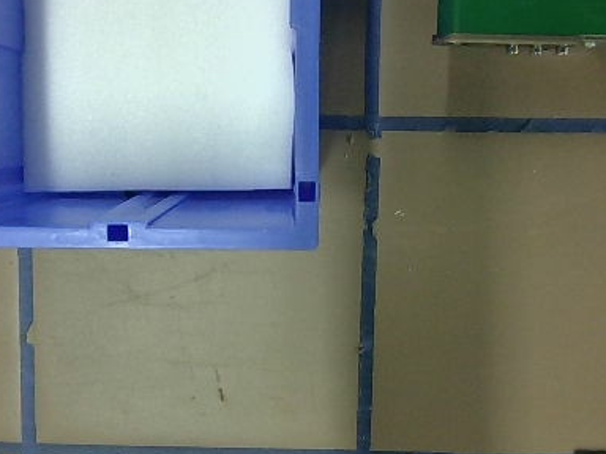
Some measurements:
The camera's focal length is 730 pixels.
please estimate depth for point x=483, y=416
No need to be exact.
I'd say 486 millimeters.
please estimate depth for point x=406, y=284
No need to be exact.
I'd say 475 millimeters.
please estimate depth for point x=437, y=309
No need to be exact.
I'd say 477 millimeters.
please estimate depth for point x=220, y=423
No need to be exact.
I'd say 490 millimeters.
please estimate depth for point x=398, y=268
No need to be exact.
I'd say 473 millimeters.
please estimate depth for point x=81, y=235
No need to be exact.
I'd say 357 millimeters.
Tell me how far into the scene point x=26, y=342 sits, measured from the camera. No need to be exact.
Looks like 484 millimeters.
